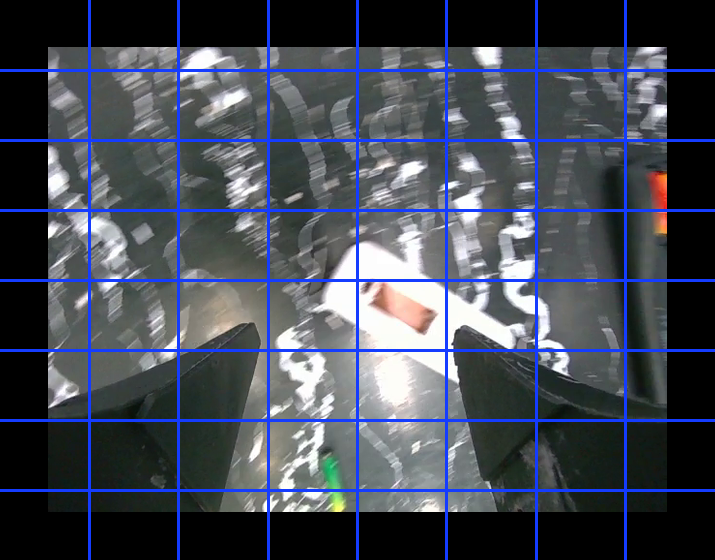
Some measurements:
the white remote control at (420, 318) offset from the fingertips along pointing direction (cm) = 6.4
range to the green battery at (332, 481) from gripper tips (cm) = 17.5
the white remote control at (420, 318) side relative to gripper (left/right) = right
